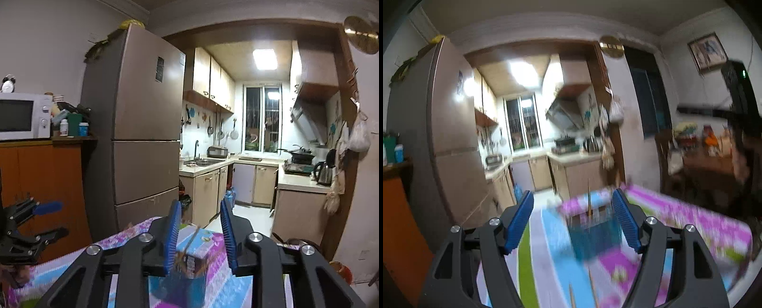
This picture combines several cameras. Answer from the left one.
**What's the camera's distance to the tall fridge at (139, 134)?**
38.7 inches.

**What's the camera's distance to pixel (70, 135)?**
32.7 inches.

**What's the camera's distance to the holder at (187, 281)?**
11.6 inches.

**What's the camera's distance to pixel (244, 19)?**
43.3 inches.

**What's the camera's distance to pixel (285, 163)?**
76.8 inches.

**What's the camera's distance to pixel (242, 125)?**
131.2 inches.

